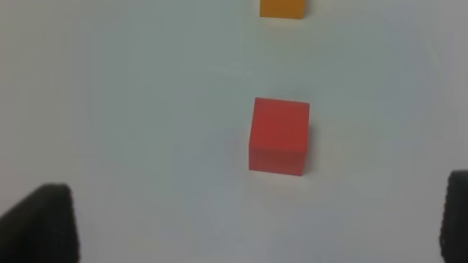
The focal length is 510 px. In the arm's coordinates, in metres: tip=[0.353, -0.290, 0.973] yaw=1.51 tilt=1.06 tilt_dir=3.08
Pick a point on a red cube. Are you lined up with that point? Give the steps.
Red cube: pixel (278, 141)
Where the gripper would land, going straight down: below the image
Offset right in the image ≈ 0.026 m
Offset up in the image ≈ 0.120 m
Image right, in the arm's axes = (cos(yaw), sin(yaw)) = (cos(1.51), sin(1.51)) = (0.061, 0.998)
Image up, in the arm's axes = (-sin(yaw), cos(yaw)) = (-0.998, 0.061)
Move = offset right × image right + offset up × image up = 0.026 × (0.061, 0.998) + 0.120 × (-0.998, 0.061) = (-0.118, 0.033) m
Target = tip + move = (0.353, -0.290) + (-0.118, 0.033) = (0.235, -0.257) m
Distance to move = √((-0.118)² + 0.033²) = 0.123 m
Lined up (within 0.02 m)? 0.123 ≥ 0.02, so no
